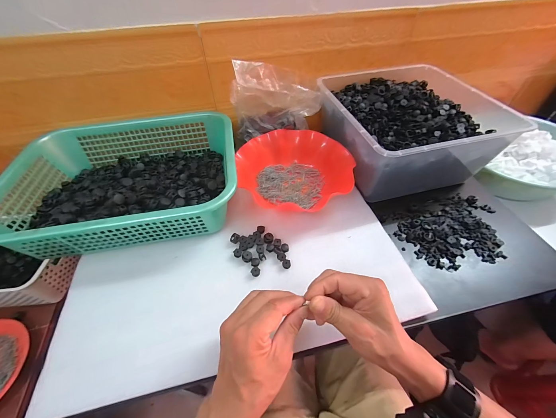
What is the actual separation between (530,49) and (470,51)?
0.795ft

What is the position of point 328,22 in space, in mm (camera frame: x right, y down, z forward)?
(101, -369, 477)

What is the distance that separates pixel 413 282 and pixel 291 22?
51.6 centimetres

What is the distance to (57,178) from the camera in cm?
49.6

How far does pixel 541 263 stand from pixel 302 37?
591 mm

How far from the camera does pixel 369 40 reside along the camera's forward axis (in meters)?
0.520

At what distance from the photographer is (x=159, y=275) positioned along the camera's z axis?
383 millimetres

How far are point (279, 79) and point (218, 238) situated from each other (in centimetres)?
37.5

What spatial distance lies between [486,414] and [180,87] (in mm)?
674

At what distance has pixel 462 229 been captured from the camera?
0.439 meters

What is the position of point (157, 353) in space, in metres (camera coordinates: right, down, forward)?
(-0.163, 0.194, 0.325)

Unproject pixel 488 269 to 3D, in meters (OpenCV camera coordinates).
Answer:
(0.342, 0.099, 0.391)

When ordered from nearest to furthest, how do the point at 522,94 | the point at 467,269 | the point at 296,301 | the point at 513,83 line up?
the point at 296,301
the point at 467,269
the point at 522,94
the point at 513,83

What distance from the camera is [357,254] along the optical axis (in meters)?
0.403

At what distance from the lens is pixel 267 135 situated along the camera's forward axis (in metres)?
0.516

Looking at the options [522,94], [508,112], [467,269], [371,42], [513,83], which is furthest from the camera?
[513,83]

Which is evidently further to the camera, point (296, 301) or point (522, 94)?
point (522, 94)

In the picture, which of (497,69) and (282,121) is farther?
(497,69)

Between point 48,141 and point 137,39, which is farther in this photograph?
point 48,141

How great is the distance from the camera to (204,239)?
16.56 inches

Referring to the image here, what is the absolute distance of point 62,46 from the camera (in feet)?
1.366

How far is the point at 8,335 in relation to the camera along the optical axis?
50.4cm

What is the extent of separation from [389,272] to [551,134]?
664mm
